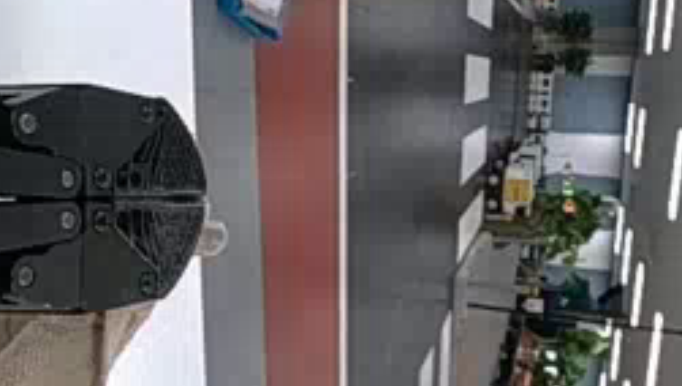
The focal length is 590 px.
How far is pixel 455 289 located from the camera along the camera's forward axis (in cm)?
685.3

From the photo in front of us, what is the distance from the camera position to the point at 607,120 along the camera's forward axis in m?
13.86

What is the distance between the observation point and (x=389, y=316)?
4.30m

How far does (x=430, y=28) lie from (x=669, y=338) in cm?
545.8

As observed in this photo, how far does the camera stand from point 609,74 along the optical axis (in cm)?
1363.4

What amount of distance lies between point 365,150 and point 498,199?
5.98m

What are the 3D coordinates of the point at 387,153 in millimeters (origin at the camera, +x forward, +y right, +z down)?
(3945, 321, -264)

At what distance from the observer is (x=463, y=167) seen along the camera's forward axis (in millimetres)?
6912

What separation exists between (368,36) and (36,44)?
314.7cm

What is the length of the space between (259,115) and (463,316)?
527.9cm

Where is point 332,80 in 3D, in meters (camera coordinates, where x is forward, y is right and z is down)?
(2.963, -0.031, -0.562)

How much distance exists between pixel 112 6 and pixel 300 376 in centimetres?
261.4

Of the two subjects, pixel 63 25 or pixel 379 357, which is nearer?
pixel 63 25

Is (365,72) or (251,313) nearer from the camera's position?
(251,313)

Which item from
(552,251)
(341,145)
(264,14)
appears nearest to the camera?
(264,14)

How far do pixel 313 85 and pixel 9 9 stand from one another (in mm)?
2420

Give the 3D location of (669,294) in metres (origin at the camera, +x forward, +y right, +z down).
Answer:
(7.546, 4.476, 1.388)

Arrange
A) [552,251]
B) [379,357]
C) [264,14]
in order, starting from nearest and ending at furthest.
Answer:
[264,14] → [379,357] → [552,251]

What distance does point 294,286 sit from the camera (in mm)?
2737

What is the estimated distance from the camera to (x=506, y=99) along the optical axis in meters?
10.83

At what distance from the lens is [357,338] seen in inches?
143.83

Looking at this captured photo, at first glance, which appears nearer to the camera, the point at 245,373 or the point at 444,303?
the point at 245,373

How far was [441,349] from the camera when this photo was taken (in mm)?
6338
